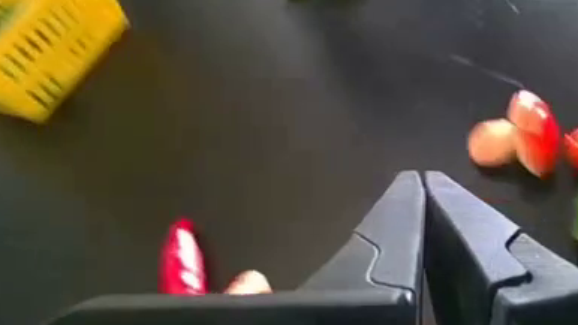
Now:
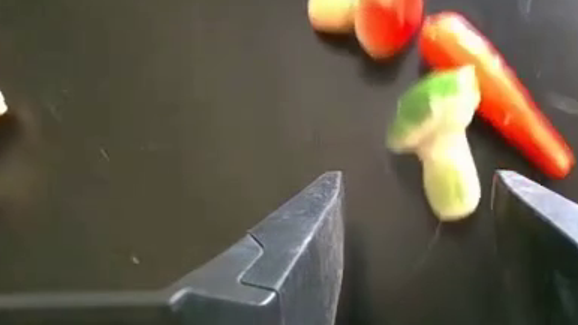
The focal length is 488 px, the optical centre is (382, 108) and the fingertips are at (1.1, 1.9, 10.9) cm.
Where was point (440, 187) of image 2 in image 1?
out of view
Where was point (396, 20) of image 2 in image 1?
[545, 143]
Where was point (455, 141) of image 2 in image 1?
out of view
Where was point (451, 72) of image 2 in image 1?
out of view
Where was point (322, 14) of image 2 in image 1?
[483, 153]
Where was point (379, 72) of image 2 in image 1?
[540, 187]
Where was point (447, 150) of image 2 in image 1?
out of view
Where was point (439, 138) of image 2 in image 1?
out of view
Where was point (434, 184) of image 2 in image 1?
out of view
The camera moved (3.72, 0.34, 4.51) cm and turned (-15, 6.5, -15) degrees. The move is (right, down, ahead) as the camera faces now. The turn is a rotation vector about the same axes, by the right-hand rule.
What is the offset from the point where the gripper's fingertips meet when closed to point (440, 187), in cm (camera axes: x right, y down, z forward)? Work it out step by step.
Match in image 1: out of view, so can't triangulate
Depth by eye ≈ 12.1 cm
Right of the camera = (x − centre x) × depth ÷ focal length = (440 − 382) × 12.1 ÷ 488 = 1.4 cm
Down from the camera = (y − centre y) × depth ÷ focal length = (187 − 108) × 12.1 ÷ 488 = 2.0 cm
From the fingertips = (right, down, depth) − fingertips = (1.4, 2.0, 12.1) − (1.1, 1.9, 10.9) = (0.3, 0.1, 1.2) cm
Between the fingers? maybe
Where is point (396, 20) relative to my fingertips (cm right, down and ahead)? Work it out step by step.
Match in image 1: (545, 143)
Lens distortion: small
With the camera's turn undone = (545, 143) rotated by (15, -6.5, 15) degrees = (489, 50)
Shift in x = 489 − 396 = 93 px
Pixels from centre = 489 − 382 = 107 px
Depth = (focal length × move right − pixels from centre × move ahead) ÷ shift = (488 × 3.72 − 107 × 4.51) ÷ 93 = (1815.36 − 482.57) ÷ 93 = 1332.79 ÷ 93 = 14.3 cm
Right of the camera = (x − centre x) × depth ÷ focal length = (396 − 382) × 14.3 ÷ 488 = 0.4 cm
Down from the camera = (y − centre y) × depth ÷ focal length = (20 − 108) × 14.3 ÷ 488 = -2.6 cm
From the fingertips = (right, down, depth) − fingertips = (0.4, -2.6, 14.3) − (1.1, 1.9, 10.9) = (-0.7, -4.5, 3.4) cm
Between the fingers? no
